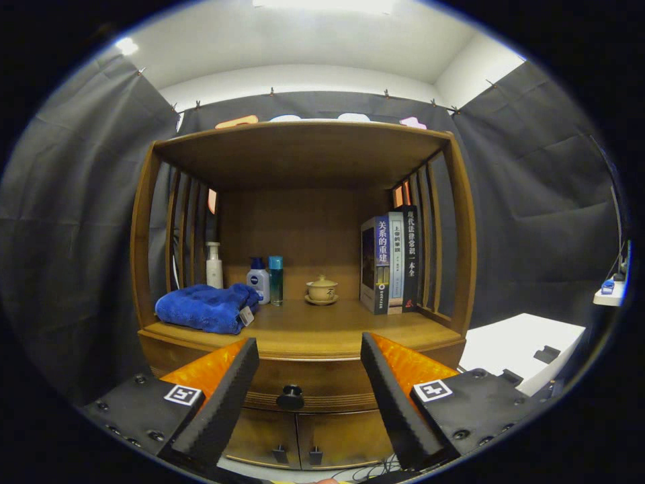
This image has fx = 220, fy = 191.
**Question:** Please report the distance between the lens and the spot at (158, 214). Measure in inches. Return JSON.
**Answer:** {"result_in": 39.4}

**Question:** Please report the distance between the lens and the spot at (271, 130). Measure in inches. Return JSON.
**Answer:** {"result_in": 12.7}

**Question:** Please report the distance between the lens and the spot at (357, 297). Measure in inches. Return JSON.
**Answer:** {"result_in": 25.3}

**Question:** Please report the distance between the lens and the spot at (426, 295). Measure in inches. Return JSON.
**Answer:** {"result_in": 16.8}

